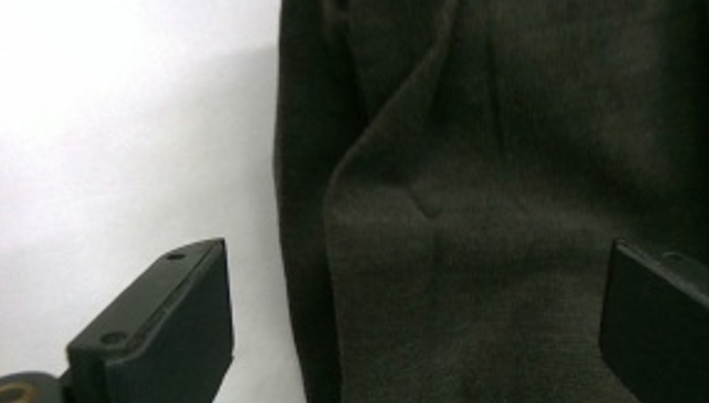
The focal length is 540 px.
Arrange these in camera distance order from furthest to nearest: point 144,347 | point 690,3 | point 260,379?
point 260,379 → point 690,3 → point 144,347

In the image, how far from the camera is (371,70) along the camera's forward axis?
0.483 feet

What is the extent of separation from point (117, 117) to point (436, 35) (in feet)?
0.45

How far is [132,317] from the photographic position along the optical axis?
0.246 feet

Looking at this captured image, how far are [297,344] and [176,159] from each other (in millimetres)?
89

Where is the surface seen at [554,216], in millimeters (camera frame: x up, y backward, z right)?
(-4, -146, 55)

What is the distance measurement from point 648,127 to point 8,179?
0.21 metres

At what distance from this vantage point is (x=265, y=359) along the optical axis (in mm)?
184

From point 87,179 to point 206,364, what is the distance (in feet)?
0.45

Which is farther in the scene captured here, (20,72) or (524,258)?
(20,72)

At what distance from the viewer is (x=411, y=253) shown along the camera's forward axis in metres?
0.14

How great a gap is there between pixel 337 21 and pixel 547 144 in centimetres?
6.7

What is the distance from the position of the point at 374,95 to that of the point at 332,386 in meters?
0.09

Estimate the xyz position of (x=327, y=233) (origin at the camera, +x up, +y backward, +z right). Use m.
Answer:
(-0.008, -0.138, -0.007)

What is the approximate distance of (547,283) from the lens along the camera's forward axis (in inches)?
5.73

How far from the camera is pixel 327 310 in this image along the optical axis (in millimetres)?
169

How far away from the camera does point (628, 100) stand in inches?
5.50

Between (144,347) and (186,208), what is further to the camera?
(186,208)

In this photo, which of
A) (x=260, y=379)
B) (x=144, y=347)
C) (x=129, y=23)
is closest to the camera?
(x=144, y=347)

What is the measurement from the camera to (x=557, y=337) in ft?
0.47

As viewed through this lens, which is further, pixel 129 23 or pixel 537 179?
pixel 129 23

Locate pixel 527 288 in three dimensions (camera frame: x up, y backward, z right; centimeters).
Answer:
(-2.4, -14.6, 4.8)

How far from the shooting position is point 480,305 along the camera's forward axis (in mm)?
147
